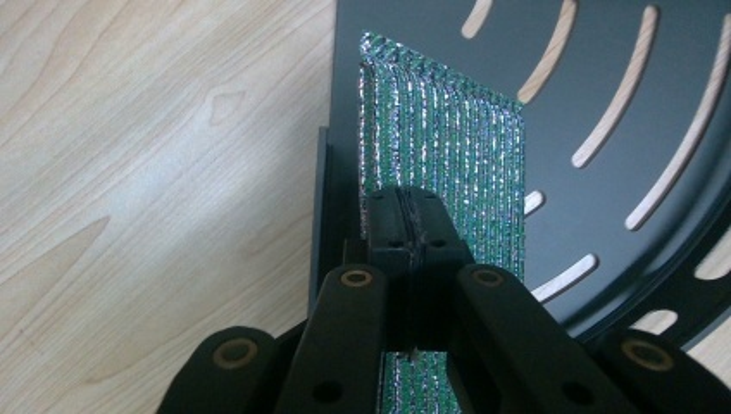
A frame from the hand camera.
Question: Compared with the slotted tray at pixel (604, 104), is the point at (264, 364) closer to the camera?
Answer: yes

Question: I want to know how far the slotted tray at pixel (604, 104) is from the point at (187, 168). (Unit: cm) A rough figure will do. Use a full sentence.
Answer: The real-world distance between the slotted tray at pixel (604, 104) and the point at (187, 168) is approximately 20cm.

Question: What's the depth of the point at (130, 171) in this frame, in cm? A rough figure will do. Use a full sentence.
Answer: From the viewpoint of this photo, the point at (130, 171) is 17cm away.

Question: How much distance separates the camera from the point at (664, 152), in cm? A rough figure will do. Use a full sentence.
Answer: The point at (664, 152) has a depth from the camera of 18cm.

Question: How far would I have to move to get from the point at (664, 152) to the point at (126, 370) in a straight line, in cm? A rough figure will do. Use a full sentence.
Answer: Between the point at (664, 152) and the point at (126, 370), the distance is 27cm.

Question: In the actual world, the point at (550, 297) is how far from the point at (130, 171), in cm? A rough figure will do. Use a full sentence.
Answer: The 3D distance between the point at (550, 297) and the point at (130, 171) comes to 21cm.

